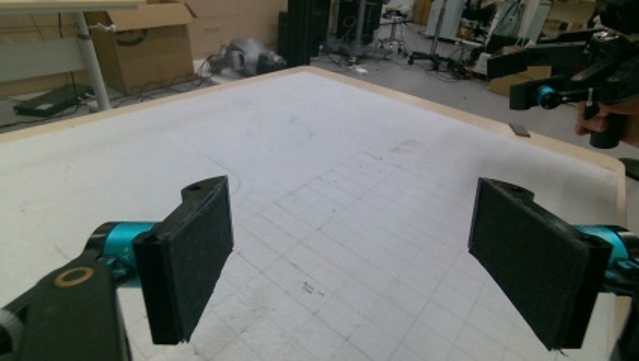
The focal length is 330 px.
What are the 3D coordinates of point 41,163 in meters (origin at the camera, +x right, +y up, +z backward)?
(-0.262, 0.017, -0.305)

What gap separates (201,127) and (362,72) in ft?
9.771

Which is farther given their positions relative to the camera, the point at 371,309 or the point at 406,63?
the point at 406,63

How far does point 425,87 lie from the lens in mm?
2924

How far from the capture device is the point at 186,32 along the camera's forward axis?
2288mm

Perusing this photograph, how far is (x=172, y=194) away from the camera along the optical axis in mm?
282

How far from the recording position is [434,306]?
0.208m

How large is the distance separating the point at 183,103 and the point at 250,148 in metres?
0.163

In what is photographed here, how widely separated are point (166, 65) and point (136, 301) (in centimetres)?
246.3

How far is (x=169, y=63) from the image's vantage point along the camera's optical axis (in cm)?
229.6

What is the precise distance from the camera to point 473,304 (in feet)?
0.697

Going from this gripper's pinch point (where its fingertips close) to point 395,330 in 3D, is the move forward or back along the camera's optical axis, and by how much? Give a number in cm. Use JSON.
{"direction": "forward", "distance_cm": 7.9}

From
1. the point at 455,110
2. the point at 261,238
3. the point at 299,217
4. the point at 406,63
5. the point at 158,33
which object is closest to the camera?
the point at 261,238

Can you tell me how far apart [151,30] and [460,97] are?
94.89 inches

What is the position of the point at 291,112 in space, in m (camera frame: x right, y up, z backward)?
(-0.039, 0.096, -0.455)

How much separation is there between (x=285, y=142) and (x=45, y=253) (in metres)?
0.236

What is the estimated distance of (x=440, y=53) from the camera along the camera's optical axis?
377.9 centimetres

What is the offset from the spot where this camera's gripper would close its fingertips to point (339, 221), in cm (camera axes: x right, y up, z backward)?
(0.7, -2.7, -15.7)

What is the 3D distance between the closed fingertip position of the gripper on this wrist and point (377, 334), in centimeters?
11.4

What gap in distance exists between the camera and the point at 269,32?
10.755ft

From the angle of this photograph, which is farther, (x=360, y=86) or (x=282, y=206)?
(x=360, y=86)

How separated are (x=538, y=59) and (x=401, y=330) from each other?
0.302 m

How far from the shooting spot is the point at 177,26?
2.220m

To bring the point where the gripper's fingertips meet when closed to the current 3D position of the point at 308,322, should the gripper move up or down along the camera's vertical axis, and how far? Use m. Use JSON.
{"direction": "down", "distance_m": 0.076}

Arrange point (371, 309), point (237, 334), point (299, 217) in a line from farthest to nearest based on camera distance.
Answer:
point (299, 217) → point (371, 309) → point (237, 334)

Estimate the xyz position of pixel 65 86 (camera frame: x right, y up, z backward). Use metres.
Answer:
(-1.609, 0.598, -2.052)

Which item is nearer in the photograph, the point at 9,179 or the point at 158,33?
the point at 9,179
